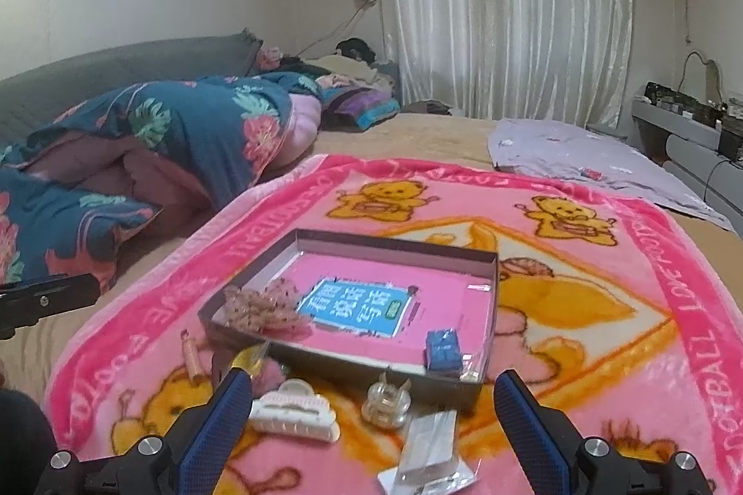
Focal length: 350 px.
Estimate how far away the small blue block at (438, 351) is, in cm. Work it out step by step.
Real span ≈ 3.2 cm
Opposite edges: (425, 351), (460, 351)
Span in the image = 460 - 425 = 35 px
Distance = focal length * real span / span in the image = 350 * 3.2 / 35 = 32.0 cm
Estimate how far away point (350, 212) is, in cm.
63.9
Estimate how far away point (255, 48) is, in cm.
174.9
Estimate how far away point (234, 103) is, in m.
0.635
